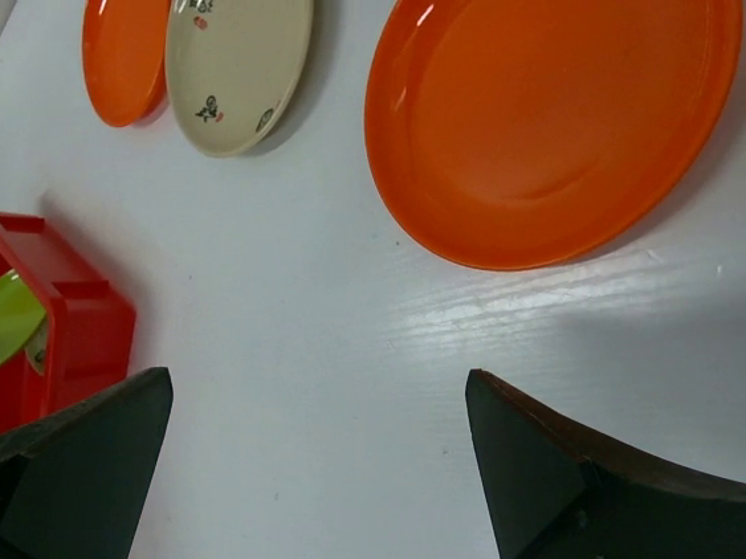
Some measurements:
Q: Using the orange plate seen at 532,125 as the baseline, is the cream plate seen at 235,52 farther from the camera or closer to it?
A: Farther.
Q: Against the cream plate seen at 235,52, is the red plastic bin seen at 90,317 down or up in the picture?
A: Down.
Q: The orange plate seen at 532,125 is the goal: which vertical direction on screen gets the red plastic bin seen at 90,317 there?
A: Up.
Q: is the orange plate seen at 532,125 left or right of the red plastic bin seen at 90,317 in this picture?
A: Right.
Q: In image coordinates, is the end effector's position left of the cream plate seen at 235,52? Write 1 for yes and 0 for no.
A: 0
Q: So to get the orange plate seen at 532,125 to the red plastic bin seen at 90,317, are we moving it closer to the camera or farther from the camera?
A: Farther.
